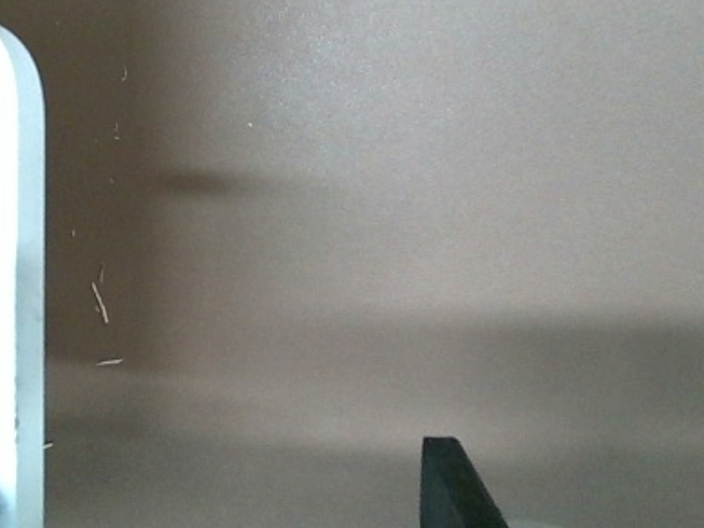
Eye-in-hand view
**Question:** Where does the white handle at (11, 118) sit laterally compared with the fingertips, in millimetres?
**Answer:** 34 millimetres to the left

